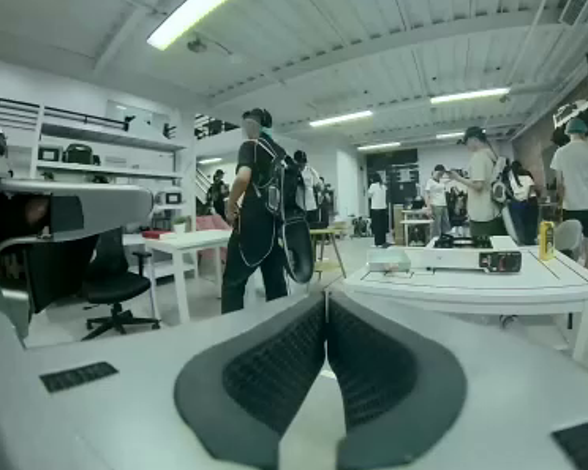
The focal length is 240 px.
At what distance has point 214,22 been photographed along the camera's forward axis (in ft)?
6.164

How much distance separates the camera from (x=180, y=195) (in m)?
3.365

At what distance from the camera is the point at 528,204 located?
2.939 m

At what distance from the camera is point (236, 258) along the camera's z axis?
66.06 inches

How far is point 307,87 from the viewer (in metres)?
3.481

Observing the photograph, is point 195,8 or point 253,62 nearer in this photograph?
point 195,8

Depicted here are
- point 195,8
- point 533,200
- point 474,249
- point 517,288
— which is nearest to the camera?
point 517,288

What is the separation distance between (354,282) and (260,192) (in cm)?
97.8

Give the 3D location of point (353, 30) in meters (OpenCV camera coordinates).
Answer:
(0.618, -2.259, 1.985)

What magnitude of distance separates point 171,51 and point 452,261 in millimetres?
3571

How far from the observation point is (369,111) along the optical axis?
141.63 inches

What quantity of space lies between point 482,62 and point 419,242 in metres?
3.428

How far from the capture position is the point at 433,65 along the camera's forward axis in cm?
252.0

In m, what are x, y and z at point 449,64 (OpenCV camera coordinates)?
(2.251, -2.394, 2.413)

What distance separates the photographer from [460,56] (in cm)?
217.0

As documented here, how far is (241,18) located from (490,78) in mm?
4011

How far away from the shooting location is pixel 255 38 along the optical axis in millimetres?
2196

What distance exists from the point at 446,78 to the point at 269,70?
2.893m

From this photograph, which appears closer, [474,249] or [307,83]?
[474,249]

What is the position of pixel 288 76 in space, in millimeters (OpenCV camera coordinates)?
(-131, -2161, 2839)

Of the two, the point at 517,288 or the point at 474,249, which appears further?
the point at 474,249

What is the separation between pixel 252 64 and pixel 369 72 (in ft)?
5.762

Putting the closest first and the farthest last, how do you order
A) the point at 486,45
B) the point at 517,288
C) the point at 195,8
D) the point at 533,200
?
1. the point at 517,288
2. the point at 195,8
3. the point at 486,45
4. the point at 533,200
